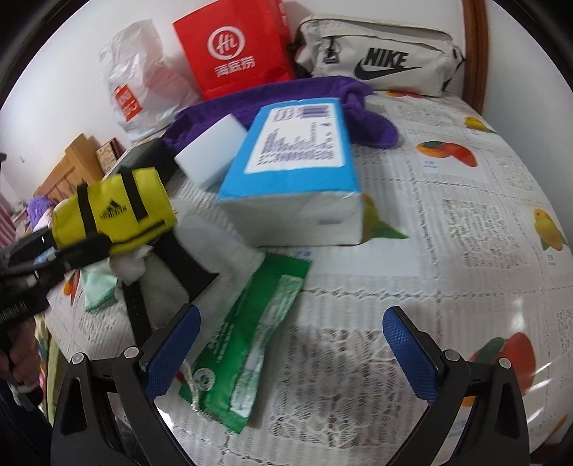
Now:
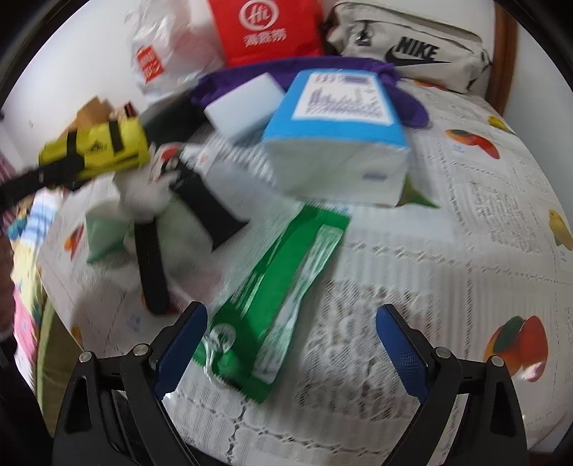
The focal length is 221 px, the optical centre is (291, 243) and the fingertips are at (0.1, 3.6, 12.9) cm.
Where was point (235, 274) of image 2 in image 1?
[210, 323]
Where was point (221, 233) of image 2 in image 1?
[195, 286]
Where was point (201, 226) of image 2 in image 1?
[177, 281]
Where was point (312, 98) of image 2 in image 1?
[266, 145]
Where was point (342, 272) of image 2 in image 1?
[304, 318]
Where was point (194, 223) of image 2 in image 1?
[171, 278]
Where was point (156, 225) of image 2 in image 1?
[139, 283]
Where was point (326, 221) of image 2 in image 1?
[285, 271]
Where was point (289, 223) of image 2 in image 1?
[253, 275]
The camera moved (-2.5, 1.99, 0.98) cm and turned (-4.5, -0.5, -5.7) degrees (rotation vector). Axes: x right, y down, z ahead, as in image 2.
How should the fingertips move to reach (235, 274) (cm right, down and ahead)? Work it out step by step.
In image 1: (210, 323)
Lens distortion: too large to triangulate
Depth ≈ 13.5 cm
Right of the camera = (x − centre x) × depth / focal length = (235 − 291) × 13.5 / 221 = -3.4 cm
Down from the camera = (y − centre y) × depth / focal length = (274 − 243) × 13.5 / 221 = 1.9 cm
Offset = (right, down, depth) − fingertips = (-3.4, 1.9, 13.5) − (0.1, 3.6, 12.9) = (-3.5, -1.7, 0.6) cm
Would the fingertips close on that exact spot? maybe
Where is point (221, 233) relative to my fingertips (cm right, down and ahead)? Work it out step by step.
In image 1: (195, 286)
Lens distortion: too large to triangulate
Depth ≈ 14.4 cm
Right of the camera = (x − centre x) × depth / focal length = (221 − 291) × 14.4 / 221 = -4.6 cm
Down from the camera = (y − centre y) × depth / focal length = (233 − 243) × 14.4 / 221 = -0.7 cm
Offset = (right, down, depth) − fingertips = (-4.6, -0.7, 14.4) − (0.1, 3.6, 12.9) = (-4.7, -4.3, 1.5) cm
Would the fingertips close on that exact spot? no
